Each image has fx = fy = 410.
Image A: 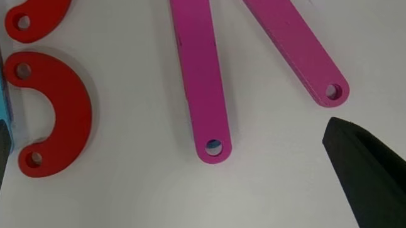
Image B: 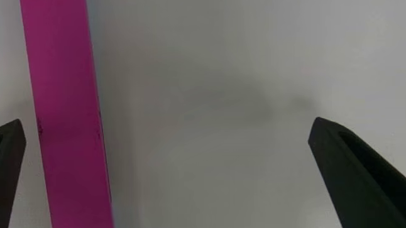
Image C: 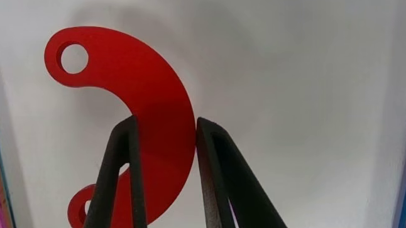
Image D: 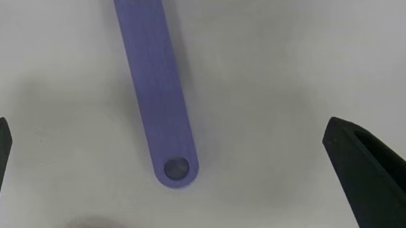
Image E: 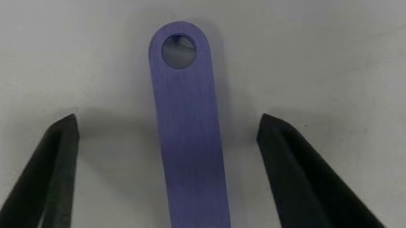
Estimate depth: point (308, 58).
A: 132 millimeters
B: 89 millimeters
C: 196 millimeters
A: 132 millimeters
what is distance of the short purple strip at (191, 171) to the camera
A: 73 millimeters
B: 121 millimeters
B: 121 millimeters
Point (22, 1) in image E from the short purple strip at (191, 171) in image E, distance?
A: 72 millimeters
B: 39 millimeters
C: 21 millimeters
A: 72 millimeters
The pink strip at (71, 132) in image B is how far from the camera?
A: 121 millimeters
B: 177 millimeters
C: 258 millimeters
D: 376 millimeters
A: 121 millimeters
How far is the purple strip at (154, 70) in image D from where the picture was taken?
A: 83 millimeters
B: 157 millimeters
B: 157 millimeters
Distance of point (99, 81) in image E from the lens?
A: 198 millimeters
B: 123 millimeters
B: 123 millimeters
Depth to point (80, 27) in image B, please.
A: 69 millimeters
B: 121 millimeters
B: 121 millimeters
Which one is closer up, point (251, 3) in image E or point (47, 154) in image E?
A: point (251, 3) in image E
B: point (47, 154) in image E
B: point (47, 154) in image E
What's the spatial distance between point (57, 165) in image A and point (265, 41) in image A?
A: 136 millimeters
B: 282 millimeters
A: 136 millimeters
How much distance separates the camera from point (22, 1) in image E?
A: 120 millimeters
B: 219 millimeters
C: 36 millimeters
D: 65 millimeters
A: 120 millimeters
